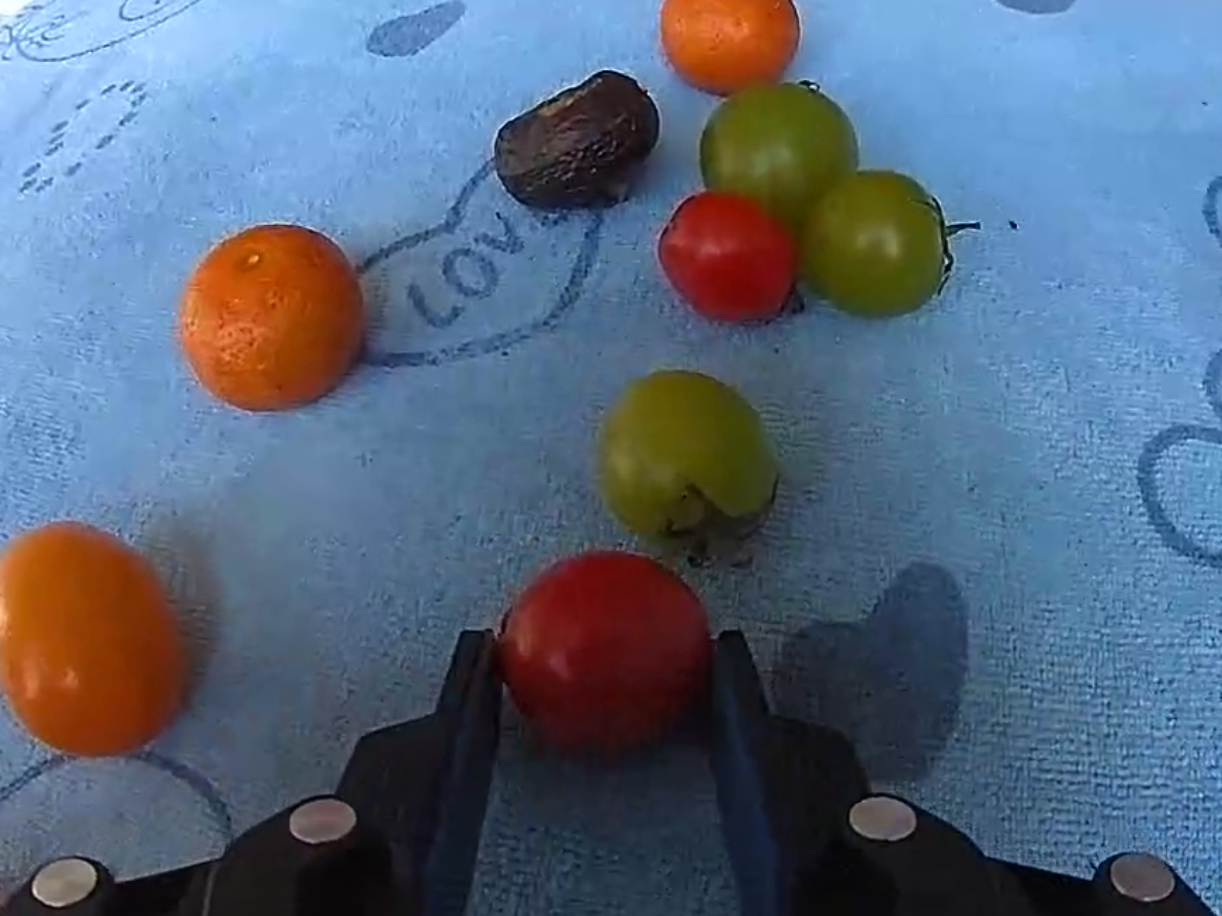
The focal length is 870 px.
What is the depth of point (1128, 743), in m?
0.113
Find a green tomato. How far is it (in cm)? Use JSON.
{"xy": [687, 453], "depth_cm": 13.2}
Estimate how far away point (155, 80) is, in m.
0.281
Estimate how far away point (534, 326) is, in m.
0.182
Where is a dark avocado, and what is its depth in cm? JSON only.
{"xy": [577, 141], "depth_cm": 18.3}
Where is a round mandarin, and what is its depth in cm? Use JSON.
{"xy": [273, 315], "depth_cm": 15.7}
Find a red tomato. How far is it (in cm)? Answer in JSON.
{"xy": [604, 669], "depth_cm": 11.4}
